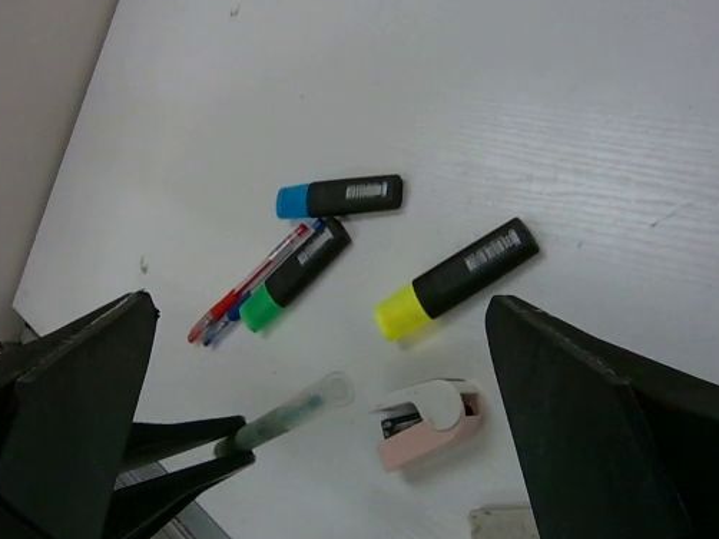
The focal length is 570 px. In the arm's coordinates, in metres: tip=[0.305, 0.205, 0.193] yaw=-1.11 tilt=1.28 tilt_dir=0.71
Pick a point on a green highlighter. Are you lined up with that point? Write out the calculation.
Green highlighter: pixel (330, 240)
Spot straight below the gripper: (562, 363)
Gap right in the image ≈ -0.142 m
Gap up in the image ≈ 0.093 m
Image right, in the arm's axes = (cos(yaw), sin(yaw)) = (cos(-1.11), sin(-1.11)) = (0.445, -0.896)
Image up, in the arm's axes = (-sin(yaw), cos(yaw)) = (0.896, 0.445)
Move = gap right * image right + gap up * image up = -0.142 * (0.445, -0.896) + 0.093 * (0.896, 0.445) = (0.020, 0.169) m
Target = tip + move = (0.305, 0.205) + (0.020, 0.169) = (0.325, 0.374) m
Length of the move = sqrt(0.020^2 + 0.169^2) = 0.170 m
Lined up (within 0.02 m)? 0.170 >= 0.02, so no
